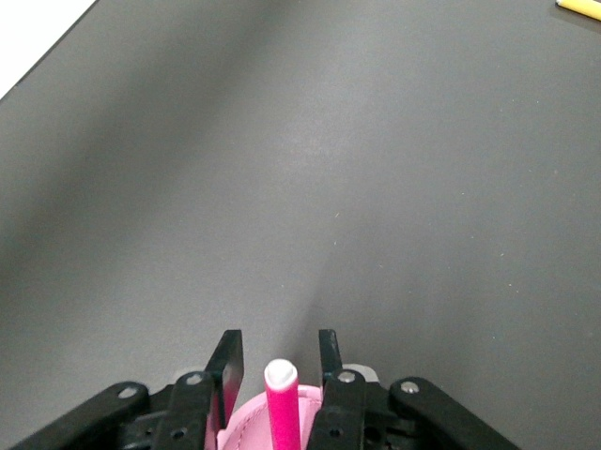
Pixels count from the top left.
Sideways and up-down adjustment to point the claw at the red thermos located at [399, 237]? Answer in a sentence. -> I'd need a view that shows the red thermos, and this one doesn't.
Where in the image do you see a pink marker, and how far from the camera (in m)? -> [281, 406], 0.143 m
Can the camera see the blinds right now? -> no
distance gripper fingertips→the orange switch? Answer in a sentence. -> This photo doesn't show any orange switch.
